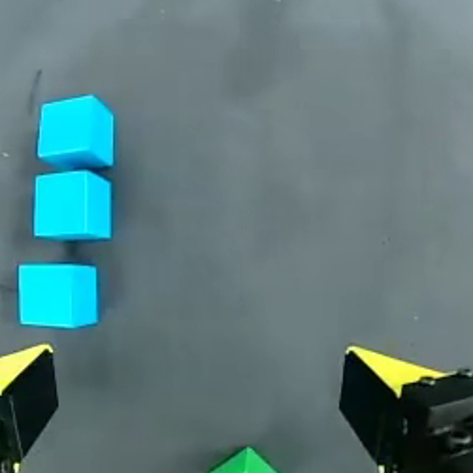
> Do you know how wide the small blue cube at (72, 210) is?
~3.8 cm
